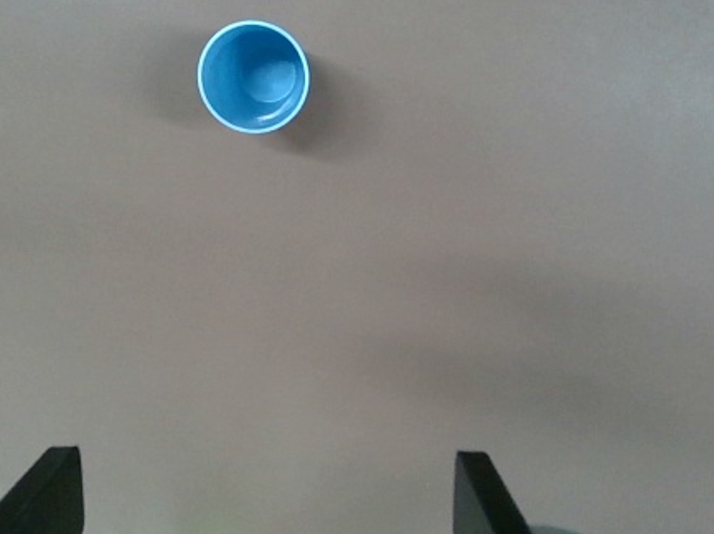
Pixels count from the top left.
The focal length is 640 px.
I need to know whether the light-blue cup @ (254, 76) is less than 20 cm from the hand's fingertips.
nope
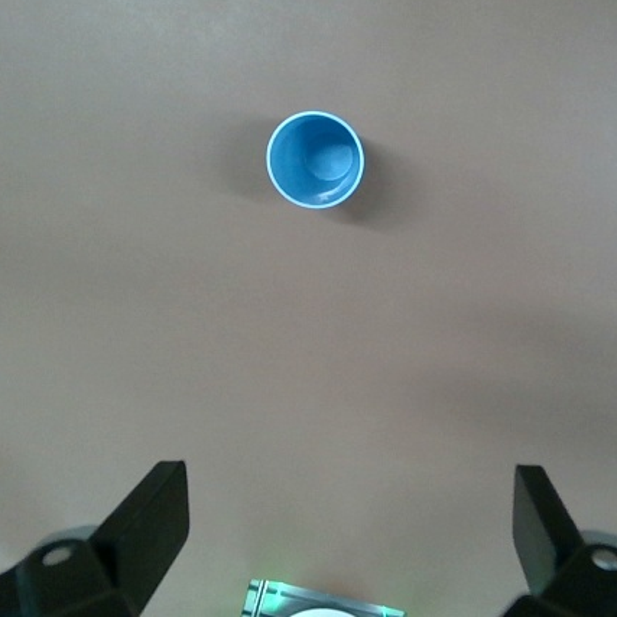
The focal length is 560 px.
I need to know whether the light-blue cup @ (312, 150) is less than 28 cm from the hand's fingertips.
nope
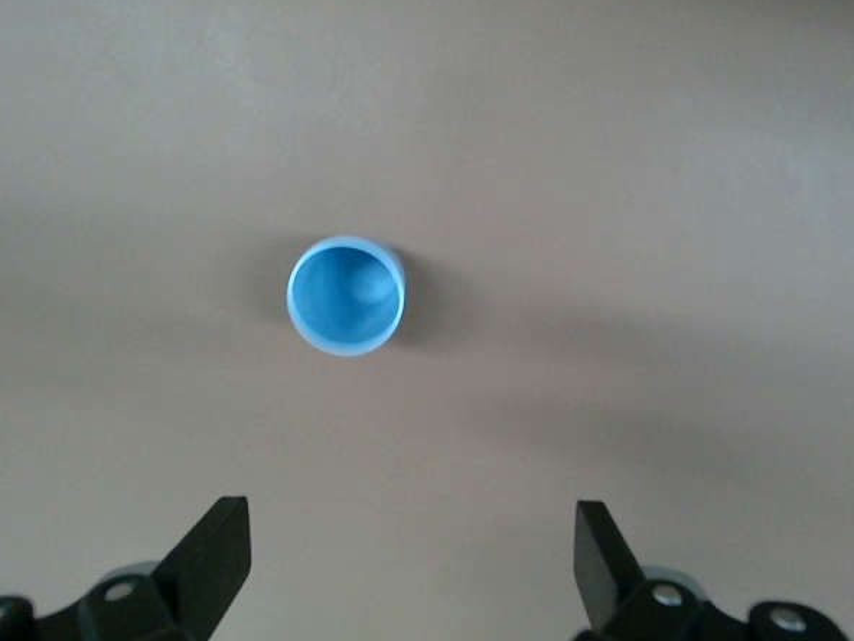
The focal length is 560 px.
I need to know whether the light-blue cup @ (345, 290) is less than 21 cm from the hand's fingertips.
nope
